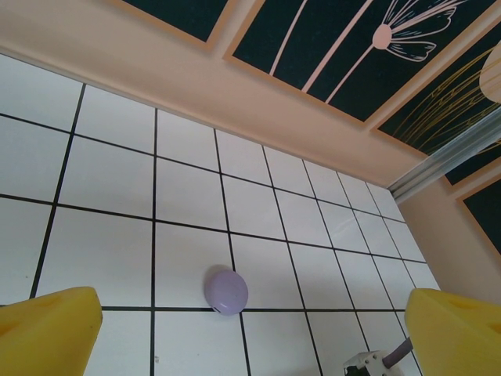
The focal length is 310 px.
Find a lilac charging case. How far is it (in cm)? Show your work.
Pixel: (227, 293)
Edge pixels: (211, 277), (242, 308)
Size in pixels = √((242 - 211)² + (308 - 277)²) = 44 px
Physical size ≈ 4.8 cm
Depth = focal length · physical size / size in pixels = 310 · 4.8 / 44 = 33.8 cm
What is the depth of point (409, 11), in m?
0.45
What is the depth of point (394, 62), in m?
0.52
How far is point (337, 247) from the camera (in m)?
0.52
